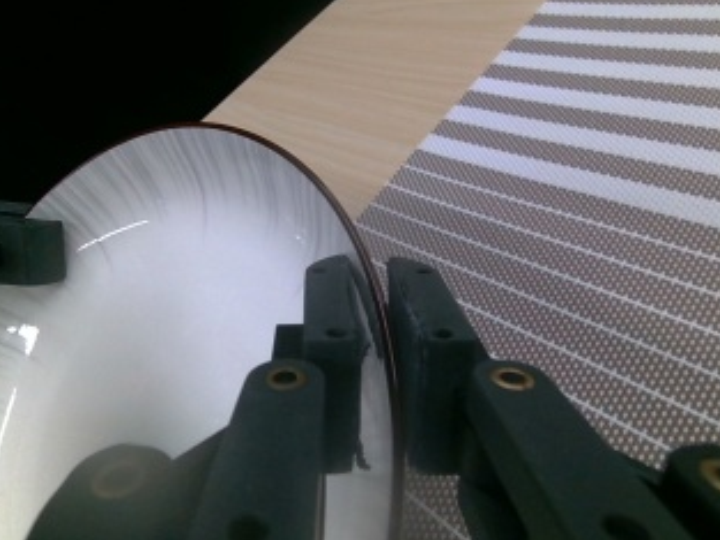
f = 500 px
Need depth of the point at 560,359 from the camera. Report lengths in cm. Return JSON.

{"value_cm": 16.0}

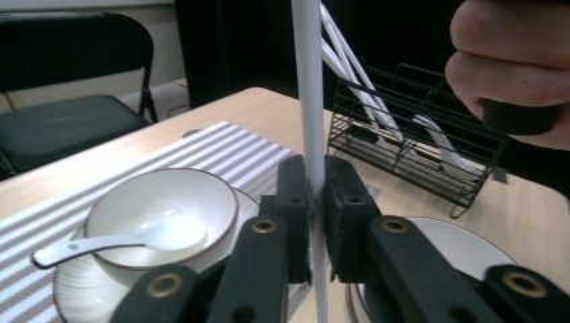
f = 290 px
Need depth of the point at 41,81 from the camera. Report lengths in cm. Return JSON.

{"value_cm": 70.7}

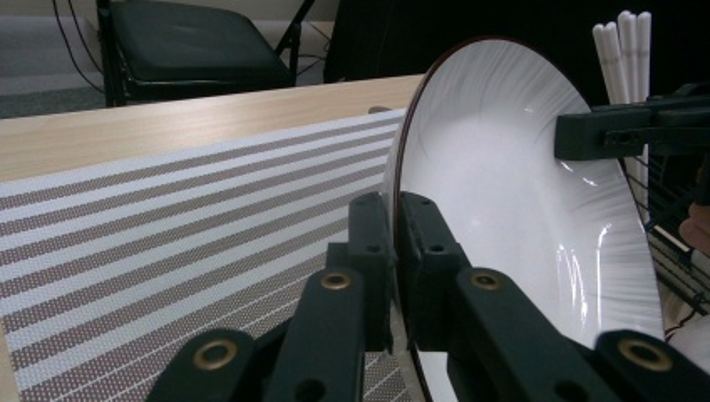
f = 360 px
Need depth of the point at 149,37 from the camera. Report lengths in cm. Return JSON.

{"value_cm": 85.0}

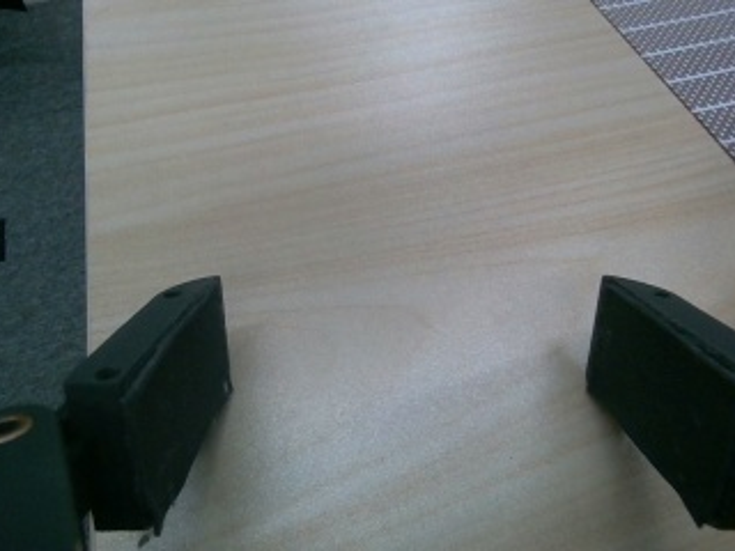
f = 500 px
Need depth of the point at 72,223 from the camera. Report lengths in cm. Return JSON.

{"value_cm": 93.4}

